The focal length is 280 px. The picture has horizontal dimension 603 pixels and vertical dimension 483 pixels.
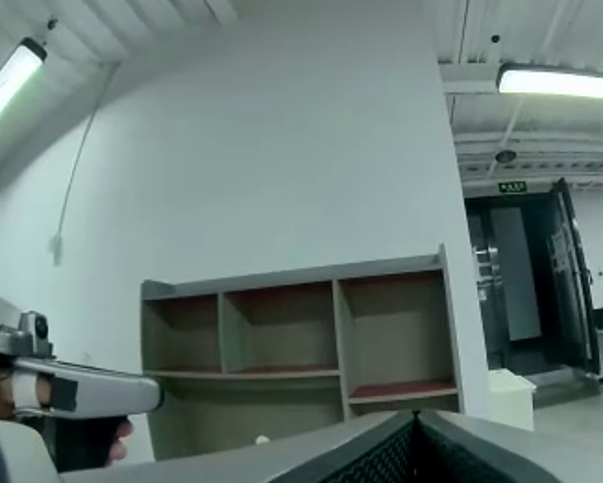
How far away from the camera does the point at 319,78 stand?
1.014 meters

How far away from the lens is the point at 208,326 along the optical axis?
87.3 centimetres

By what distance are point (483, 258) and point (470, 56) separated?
95.71 inches

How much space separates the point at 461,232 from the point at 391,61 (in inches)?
27.97

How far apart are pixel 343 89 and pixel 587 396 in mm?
3685

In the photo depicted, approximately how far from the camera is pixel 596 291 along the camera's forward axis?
1.992 m

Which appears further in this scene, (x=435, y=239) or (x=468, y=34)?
(x=468, y=34)

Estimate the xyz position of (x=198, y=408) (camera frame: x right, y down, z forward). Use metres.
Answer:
(-0.352, 0.495, 0.826)

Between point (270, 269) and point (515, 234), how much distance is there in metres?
3.548

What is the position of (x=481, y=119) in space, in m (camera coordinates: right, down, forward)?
(1.481, -1.148, 2.019)

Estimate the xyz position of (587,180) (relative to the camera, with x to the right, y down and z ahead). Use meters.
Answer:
(3.314, -0.901, 2.167)

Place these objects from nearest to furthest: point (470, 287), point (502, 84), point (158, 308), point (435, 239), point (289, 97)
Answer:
point (470, 287) → point (435, 239) → point (158, 308) → point (289, 97) → point (502, 84)

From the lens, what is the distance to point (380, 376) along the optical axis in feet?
2.102

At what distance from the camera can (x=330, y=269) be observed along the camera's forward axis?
0.760 m

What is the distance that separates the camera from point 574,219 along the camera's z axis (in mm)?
2006

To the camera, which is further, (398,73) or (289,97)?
(289,97)

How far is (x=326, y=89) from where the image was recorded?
0.982 m

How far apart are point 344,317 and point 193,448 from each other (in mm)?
700

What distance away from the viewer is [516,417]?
0.732 meters

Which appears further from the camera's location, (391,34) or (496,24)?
(496,24)

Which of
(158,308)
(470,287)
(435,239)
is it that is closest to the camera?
(470,287)

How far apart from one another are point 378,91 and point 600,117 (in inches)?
100.66

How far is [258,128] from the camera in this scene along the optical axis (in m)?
1.037
